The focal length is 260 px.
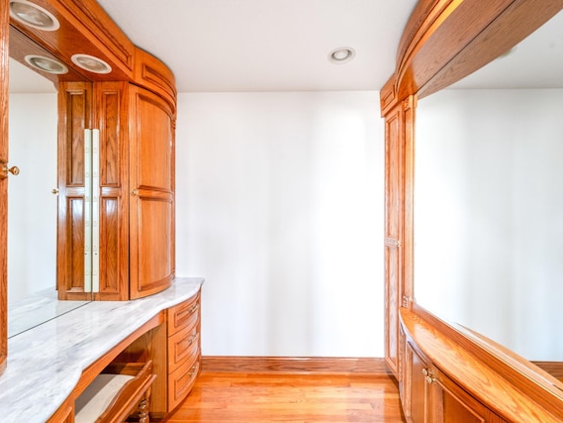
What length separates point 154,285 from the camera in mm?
1776

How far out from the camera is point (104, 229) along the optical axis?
1629 millimetres

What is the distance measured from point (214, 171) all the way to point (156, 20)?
110cm

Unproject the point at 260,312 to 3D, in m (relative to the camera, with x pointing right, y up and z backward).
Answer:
(-0.18, -0.88, -2.23)

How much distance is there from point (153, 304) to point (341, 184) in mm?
1667

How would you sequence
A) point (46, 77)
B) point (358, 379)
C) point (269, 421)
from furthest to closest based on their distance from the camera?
point (358, 379)
point (269, 421)
point (46, 77)

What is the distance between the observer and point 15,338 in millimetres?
1136

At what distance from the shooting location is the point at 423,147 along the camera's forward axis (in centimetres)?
168

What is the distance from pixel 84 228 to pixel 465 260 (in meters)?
2.37

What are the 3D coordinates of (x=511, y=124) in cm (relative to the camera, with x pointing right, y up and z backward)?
(106, 40, -119)

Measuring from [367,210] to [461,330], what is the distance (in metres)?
1.14

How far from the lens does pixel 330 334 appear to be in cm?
221

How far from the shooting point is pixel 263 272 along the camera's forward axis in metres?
2.24

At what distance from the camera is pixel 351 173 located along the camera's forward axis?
2223 millimetres

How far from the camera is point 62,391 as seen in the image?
81 cm

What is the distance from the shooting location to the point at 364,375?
2149 millimetres

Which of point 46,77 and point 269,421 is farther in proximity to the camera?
point 269,421

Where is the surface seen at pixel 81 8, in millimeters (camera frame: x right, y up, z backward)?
(-938, 952, -1207)

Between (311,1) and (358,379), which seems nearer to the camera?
(311,1)

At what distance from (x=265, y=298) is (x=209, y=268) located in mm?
556

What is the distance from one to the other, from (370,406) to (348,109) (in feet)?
7.59

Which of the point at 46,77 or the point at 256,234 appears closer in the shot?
the point at 46,77

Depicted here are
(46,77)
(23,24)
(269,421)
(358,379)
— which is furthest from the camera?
(358,379)
